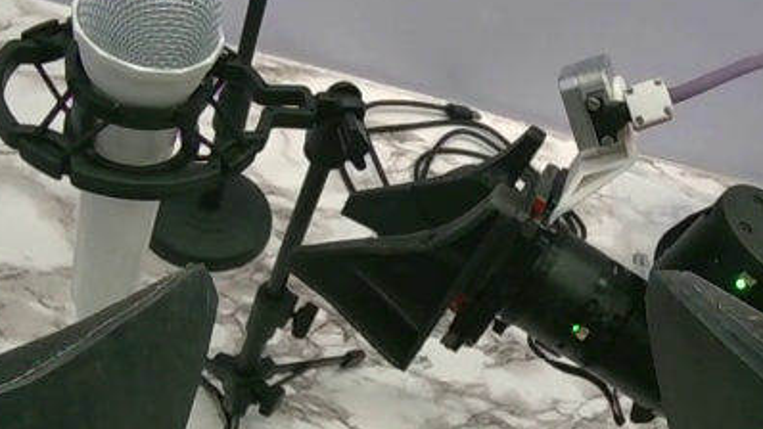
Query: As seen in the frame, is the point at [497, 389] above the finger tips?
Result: no
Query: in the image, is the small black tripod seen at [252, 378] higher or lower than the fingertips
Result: lower
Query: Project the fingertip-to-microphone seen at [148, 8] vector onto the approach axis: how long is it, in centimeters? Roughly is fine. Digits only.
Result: 12
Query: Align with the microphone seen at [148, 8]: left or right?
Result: left
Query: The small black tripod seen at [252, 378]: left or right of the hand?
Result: left
